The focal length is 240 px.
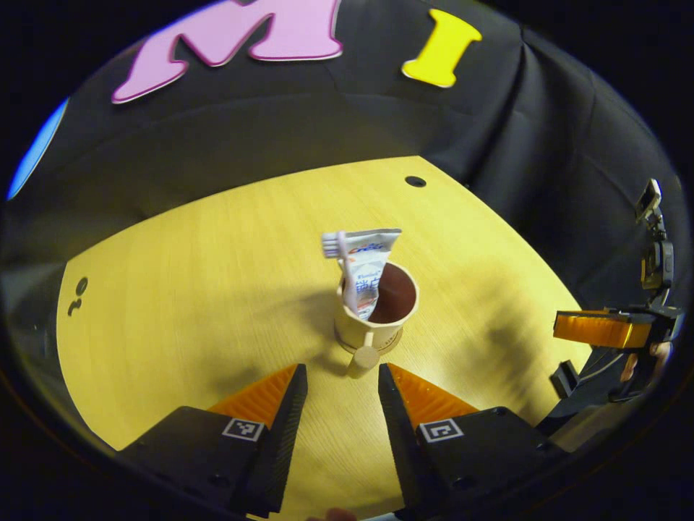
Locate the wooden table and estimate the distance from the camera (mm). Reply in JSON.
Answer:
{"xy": [186, 289], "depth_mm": 297}

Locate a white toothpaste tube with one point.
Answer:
[366, 269]

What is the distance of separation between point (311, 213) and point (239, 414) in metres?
0.400

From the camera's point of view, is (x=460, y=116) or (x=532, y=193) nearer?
(x=460, y=116)

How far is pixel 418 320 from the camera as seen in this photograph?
1.019 ft

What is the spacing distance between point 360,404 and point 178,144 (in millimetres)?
516

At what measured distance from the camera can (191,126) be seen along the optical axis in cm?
25.0

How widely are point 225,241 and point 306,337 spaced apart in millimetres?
237

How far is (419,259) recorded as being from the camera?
0.384 meters

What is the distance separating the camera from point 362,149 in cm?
48.5

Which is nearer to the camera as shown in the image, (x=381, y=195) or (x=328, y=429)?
(x=328, y=429)

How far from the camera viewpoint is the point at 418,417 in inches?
2.98

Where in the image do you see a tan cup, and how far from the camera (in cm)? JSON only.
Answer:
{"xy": [366, 327], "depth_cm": 18.6}

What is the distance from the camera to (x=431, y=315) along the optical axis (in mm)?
317

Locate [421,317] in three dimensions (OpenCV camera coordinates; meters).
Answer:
(0.107, 0.092, 0.314)

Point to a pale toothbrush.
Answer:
[332, 244]

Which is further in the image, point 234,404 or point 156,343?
point 156,343

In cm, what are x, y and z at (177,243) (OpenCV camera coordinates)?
(-31.9, -3.9, 35.1)

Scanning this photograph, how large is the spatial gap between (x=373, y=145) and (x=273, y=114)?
26.0 cm

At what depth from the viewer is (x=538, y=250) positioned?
68.2 centimetres

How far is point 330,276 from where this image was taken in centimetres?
34.4
